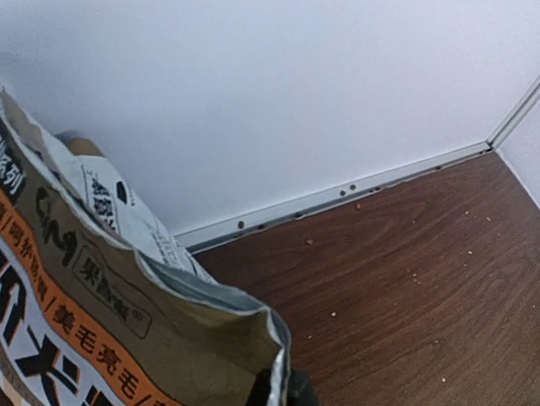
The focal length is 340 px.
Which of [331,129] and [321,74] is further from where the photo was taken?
[331,129]

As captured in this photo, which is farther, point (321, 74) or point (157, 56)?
point (321, 74)

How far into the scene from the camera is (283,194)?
46.4 centimetres

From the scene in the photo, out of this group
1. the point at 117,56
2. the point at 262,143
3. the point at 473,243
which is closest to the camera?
the point at 117,56

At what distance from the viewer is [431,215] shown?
521 millimetres

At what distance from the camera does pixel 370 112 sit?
398 millimetres

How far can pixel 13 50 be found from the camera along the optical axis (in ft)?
0.499

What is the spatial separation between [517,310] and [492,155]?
394 millimetres

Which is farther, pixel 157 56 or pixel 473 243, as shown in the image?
pixel 473 243

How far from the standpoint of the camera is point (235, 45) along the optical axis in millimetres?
238

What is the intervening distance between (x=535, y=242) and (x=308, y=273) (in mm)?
518

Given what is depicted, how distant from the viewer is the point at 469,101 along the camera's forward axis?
1.668 feet

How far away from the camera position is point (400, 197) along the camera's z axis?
52.7 cm

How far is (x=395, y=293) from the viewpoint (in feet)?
1.390

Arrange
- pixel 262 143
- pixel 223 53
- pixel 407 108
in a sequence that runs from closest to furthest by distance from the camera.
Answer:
pixel 223 53 → pixel 262 143 → pixel 407 108

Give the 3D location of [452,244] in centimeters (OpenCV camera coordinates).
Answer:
(29.6, 6.6, 49.5)

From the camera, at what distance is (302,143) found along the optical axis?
0.386 m

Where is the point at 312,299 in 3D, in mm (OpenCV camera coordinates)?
(51, 115, 396)

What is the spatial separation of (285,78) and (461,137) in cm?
51.3

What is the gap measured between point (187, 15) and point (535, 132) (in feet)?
2.665

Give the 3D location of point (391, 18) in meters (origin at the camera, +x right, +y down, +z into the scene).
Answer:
(0.115, -0.177, 0.279)

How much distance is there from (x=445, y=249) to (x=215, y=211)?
356 mm

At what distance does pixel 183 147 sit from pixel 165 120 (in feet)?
0.132
